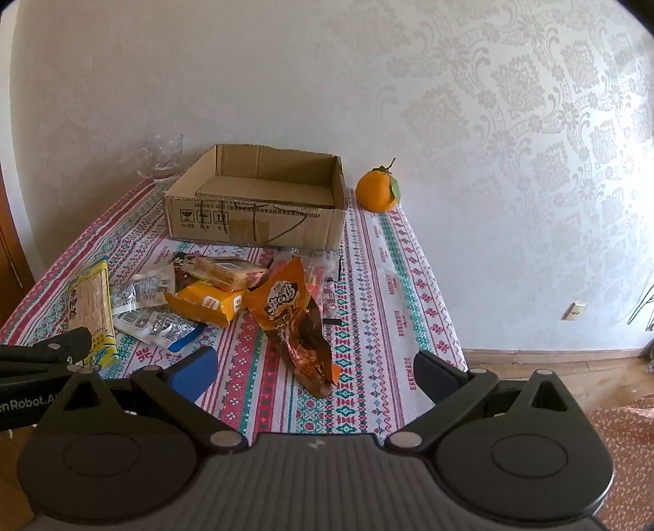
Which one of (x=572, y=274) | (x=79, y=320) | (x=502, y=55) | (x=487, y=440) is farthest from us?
(x=572, y=274)

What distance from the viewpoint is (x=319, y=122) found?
1.806 feet

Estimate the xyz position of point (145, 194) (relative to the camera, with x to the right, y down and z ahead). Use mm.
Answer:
(-337, -169, 516)

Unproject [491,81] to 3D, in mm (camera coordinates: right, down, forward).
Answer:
(369, -422, 464)

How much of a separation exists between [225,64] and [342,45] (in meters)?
0.230

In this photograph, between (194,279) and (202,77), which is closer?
(194,279)

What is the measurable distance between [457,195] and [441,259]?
0.596 ft

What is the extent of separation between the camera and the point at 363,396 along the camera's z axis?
26.0cm

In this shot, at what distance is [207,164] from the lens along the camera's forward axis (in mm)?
517

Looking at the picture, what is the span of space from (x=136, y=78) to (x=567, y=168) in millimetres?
1065

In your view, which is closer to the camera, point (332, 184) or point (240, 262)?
point (240, 262)

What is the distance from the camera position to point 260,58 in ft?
1.530

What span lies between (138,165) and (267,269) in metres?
0.502

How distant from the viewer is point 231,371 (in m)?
0.261

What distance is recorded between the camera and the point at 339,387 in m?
0.265

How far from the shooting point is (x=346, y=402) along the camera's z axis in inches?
9.98

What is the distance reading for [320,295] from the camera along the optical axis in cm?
32.6

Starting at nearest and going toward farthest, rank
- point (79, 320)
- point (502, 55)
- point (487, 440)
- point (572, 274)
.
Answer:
point (487, 440)
point (79, 320)
point (502, 55)
point (572, 274)

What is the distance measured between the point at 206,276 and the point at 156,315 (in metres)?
0.068

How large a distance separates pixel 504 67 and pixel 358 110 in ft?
1.161

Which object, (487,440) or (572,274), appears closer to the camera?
(487,440)

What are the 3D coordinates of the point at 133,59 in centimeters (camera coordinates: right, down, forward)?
(-39.4, -47.7, 43.4)

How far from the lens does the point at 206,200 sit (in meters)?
0.365
